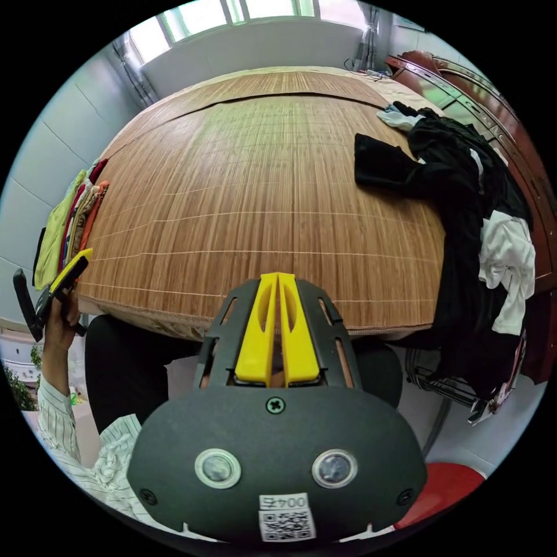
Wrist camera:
- The spot at (395, 288) is how far from the camera, in centimeters?
- 18.3 cm.
- Could you check if the spot at (381, 297) is closer to the camera than 10 cm?
- No.
